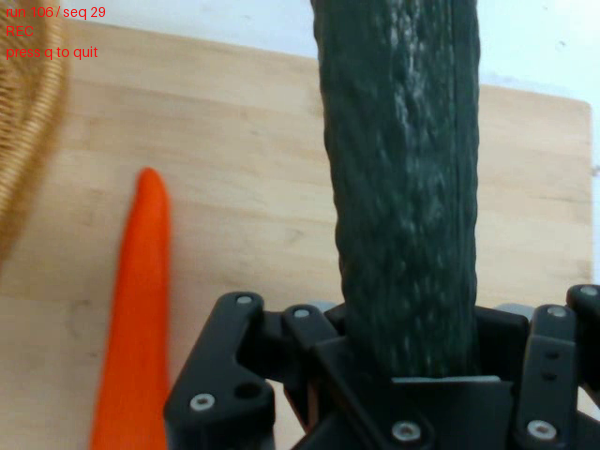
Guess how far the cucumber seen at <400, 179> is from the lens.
About 11.9 cm.
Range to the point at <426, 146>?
About 11.9 cm.
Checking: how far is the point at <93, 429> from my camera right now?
About 29.7 cm.
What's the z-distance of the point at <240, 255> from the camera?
About 34.3 cm.
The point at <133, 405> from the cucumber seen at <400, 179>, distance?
About 23.2 cm.
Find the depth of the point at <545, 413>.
About 9.7 cm.
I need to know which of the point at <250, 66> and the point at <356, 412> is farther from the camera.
The point at <250, 66>.
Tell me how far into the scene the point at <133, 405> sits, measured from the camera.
About 29.6 cm.
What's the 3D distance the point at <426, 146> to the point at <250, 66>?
About 28.5 cm.
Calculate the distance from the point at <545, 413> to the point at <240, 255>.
About 25.8 cm.
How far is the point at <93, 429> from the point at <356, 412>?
About 24.1 cm.
